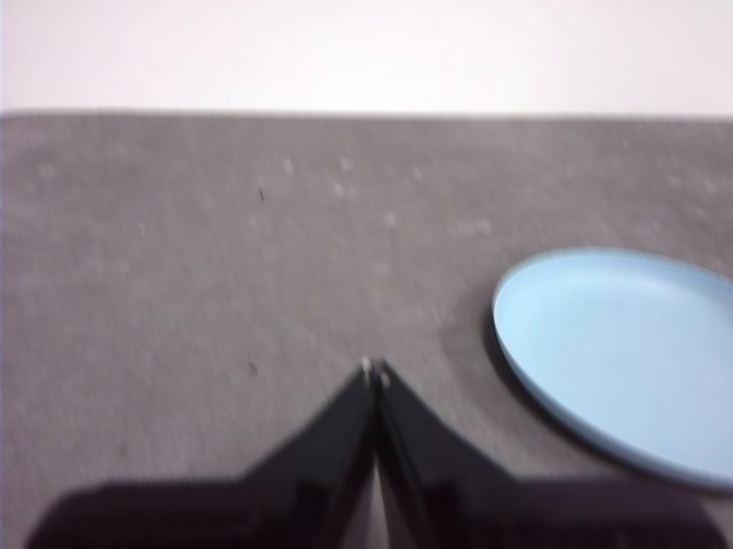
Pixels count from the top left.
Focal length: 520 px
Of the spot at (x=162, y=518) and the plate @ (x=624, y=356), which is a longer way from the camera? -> The plate @ (x=624, y=356)
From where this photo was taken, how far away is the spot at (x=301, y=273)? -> 0.396m
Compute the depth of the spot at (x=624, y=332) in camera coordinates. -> 0.354m
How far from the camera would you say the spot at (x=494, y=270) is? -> 0.419m
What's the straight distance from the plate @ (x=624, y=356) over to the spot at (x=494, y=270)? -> 0.120m
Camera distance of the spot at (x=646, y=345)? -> 0.343m
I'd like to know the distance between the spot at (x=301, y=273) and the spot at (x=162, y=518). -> 0.346m
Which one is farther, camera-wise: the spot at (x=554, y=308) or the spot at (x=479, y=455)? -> The spot at (x=554, y=308)
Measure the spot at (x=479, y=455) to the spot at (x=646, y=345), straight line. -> 0.304m
